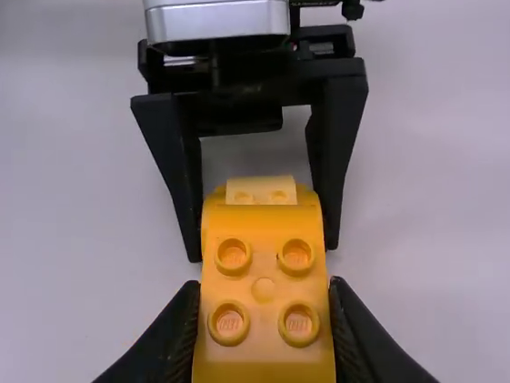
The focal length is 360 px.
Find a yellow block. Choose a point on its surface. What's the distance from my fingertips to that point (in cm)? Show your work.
Where the fingertips would meet: pixel (263, 299), depth ≈ 9.5 cm
Yellow block: pixel (265, 317), depth ≈ 8.6 cm
Ahead = object depth − fingertip depth = 8.6 − 9.5 = -0.9 cm
Right of the fingertips ≈ 0.0 cm
Down from the fingertips ≈ 0.1 cm
Straight-line distance = √(ahead² + right² + down²) = √((-0.9)² + 0.0² + 0.1²) = 0.9 cm
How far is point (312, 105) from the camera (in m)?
0.17
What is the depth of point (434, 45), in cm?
29.3
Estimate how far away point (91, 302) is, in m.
0.17
